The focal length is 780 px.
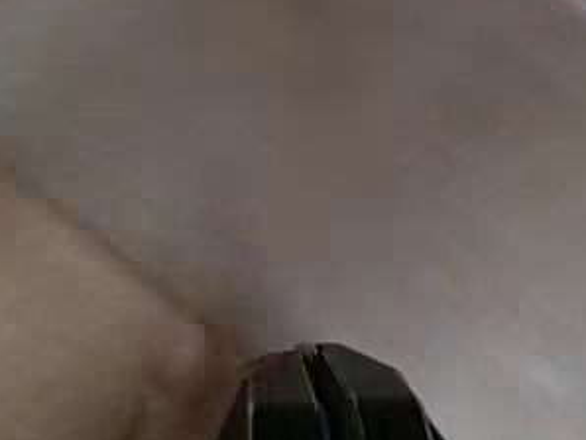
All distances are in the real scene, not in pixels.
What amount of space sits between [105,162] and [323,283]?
0.110ft

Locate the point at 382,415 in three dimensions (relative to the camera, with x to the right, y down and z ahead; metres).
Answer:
(0.008, 0.018, 0.072)

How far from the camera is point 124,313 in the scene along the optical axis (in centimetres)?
9.6

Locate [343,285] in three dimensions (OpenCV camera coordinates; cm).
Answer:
(0.7, 0.9, 10.8)

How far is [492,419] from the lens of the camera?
0.109 meters

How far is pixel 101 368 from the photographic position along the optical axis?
92mm

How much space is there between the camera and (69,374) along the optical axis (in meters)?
0.091

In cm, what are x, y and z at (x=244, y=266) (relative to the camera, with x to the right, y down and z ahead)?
(-0.7, 0.6, 10.4)

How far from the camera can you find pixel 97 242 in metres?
0.097

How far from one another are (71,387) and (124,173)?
2.9 cm

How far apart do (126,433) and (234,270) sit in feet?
0.085

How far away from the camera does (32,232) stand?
94 mm

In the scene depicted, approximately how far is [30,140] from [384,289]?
0.169 ft

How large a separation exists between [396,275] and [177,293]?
3.2cm

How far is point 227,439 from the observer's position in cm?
7.2

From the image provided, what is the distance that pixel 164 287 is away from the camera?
9.9cm

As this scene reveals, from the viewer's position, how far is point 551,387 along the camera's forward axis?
11.4cm
